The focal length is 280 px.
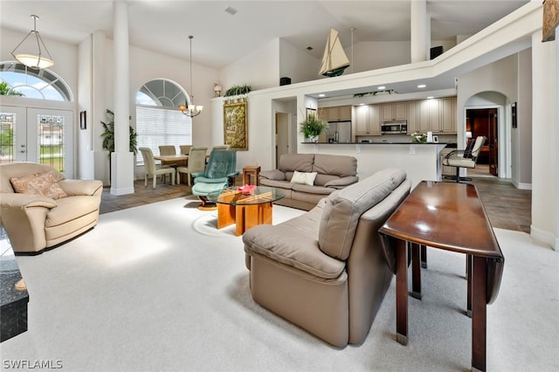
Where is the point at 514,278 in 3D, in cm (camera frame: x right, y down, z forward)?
(194, 76, 229)

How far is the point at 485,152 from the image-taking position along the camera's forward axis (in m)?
11.7

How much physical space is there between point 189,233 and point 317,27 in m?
6.65

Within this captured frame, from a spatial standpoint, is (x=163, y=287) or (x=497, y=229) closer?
(x=163, y=287)

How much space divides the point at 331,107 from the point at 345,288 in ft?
28.3

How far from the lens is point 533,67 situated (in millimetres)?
3023

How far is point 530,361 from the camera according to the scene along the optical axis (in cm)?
142

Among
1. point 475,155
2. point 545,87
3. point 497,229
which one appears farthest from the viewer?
point 475,155

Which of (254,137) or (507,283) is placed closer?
(507,283)

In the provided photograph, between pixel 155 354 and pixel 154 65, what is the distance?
8.44 m

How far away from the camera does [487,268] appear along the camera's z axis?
4.08ft

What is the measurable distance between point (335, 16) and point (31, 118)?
7.86 m

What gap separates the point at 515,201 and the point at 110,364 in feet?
20.5

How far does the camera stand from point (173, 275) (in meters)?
2.38

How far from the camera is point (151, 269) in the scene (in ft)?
8.18

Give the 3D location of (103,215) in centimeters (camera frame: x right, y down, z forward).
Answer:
(-272, 45, 431)

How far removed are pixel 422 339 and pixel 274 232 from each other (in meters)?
1.05

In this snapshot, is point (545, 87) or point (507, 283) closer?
point (507, 283)

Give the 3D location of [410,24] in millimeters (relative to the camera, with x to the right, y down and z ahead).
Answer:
(3232, -3988, 6895)

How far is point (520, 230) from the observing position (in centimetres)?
347

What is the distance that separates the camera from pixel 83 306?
75.2 inches

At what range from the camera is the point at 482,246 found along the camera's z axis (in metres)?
1.12

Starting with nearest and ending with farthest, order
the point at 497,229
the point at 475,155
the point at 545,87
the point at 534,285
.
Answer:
the point at 534,285 → the point at 545,87 → the point at 497,229 → the point at 475,155
